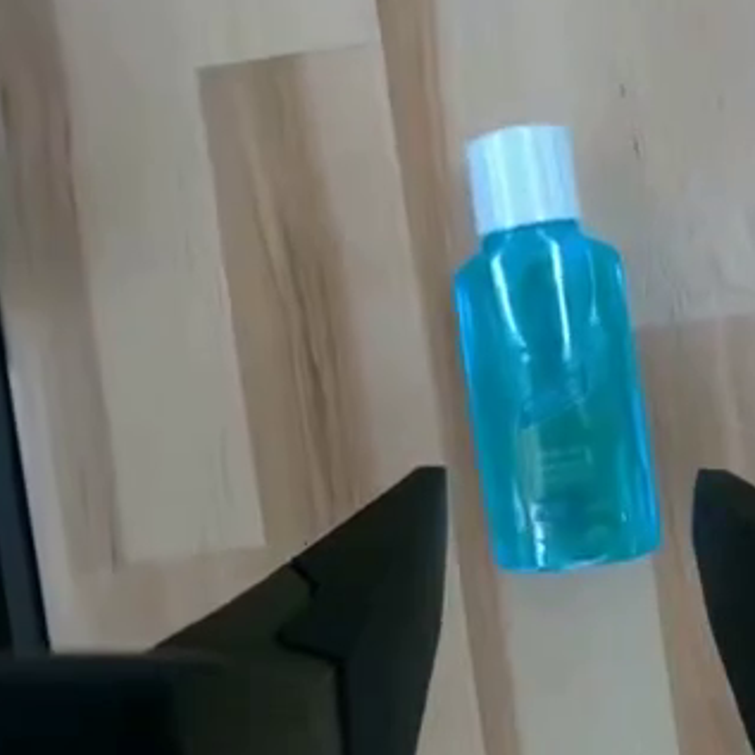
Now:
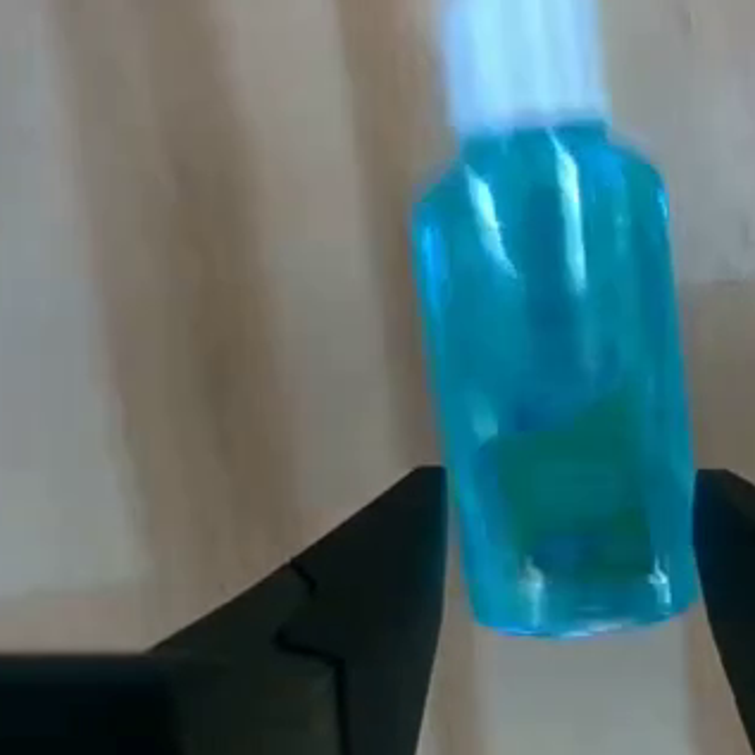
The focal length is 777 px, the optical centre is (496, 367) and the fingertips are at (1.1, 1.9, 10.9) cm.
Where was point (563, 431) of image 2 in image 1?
[553, 428]
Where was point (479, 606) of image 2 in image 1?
[497, 554]
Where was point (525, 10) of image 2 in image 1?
[522, 152]
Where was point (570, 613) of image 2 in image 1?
[565, 555]
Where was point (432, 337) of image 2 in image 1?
[464, 369]
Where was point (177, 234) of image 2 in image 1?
[290, 303]
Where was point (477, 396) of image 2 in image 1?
[495, 407]
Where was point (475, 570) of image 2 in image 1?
[497, 525]
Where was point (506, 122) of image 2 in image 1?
[509, 223]
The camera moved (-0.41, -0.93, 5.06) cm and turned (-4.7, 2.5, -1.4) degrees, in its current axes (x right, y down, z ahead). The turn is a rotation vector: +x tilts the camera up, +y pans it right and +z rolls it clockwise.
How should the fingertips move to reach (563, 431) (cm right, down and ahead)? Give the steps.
Same point in image 1: (553, 428)
Lens distortion: small
Corrected for the turn = (553, 428) rotated by (4.7, -2.5, 1.4) degrees = (518, 365)
Disparity in y = 365 - 431 = -66 px
Pixels from centre = 365 - 367 = -2 px
Depth = (focal length · move down - pixels from centre · move ahead) / disparity = (777 · (-0.93) - (-2) · 5.06) / (-66) = (-722.61 - (-10.12)) / (-66) = -712.49 / (-66) = 10.8 cm
Right of the camera = (x - centre x) · depth / focal length = (563 - 496) · 10.8 / 777 = 0.9 cm
Down from the camera = (y - centre y) · depth / focal length = (431 - 367) · 10.8 / 777 = 0.9 cm
From the fingertips = (right, down, depth) - fingertips = (0.9, 0.9, 10.8) - (1.1, 1.9, 10.9) = (-0.2, -1.0, -0.1) cm
Would the fingertips close on that exact spot? yes
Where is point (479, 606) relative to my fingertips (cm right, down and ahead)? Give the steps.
Same point in image 1: (497, 554)
Lens distortion: small
Corrected for the turn = (497, 554) rotated by (4.7, -2.5, 1.4) degrees = (460, 487)
Disparity in y = 487 - 606 = -119 px
Pixels from centre = 487 - 367 = 120 px
Depth = (focal length · move down - pixels from centre · move ahead) / disparity = (777 · (-0.93) - 120 · 5.06) / (-119) = (-722.61 - 607.2) / (-119) = -1329.81 / (-119) = 11.2 cm
Right of the camera = (x - centre x) · depth / focal length = (479 - 496) · 11.2 / 777 = -0.2 cm
Down from the camera = (y - centre y) · depth / focal length = (606 - 367) · 11.2 / 777 = 3.4 cm
From the fingertips = (right, down, depth) - fingertips = (-0.2, 3.4, 11.2) - (1.1, 1.9, 10.9) = (-1.3, 1.5, 0.3) cm
Would the fingertips close on that exact spot? maybe
